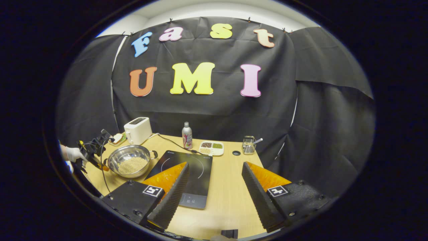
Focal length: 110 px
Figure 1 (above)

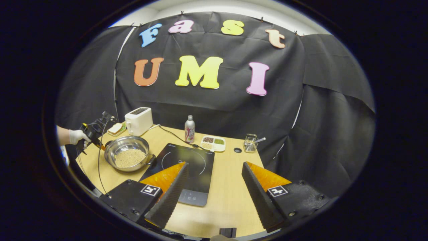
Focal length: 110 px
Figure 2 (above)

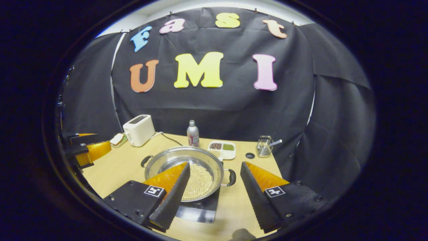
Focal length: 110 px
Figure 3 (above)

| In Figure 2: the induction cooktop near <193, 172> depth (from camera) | 16.1 inches |
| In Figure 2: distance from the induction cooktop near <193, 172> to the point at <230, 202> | 8.6 inches |
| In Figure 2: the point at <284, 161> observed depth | 33.9 inches |
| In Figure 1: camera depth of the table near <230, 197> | 13.1 inches |
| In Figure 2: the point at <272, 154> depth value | 38.8 inches |
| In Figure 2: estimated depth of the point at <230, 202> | 11.8 inches |
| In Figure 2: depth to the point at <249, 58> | 27.1 inches |
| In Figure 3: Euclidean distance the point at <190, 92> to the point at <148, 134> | 9.6 inches |
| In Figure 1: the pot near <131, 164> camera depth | 16.3 inches |
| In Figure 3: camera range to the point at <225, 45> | 11.8 inches |
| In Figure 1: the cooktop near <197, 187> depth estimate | 13.7 inches |
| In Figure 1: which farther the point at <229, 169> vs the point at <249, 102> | the point at <249, 102> |
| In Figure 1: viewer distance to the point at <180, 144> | 29.5 inches |
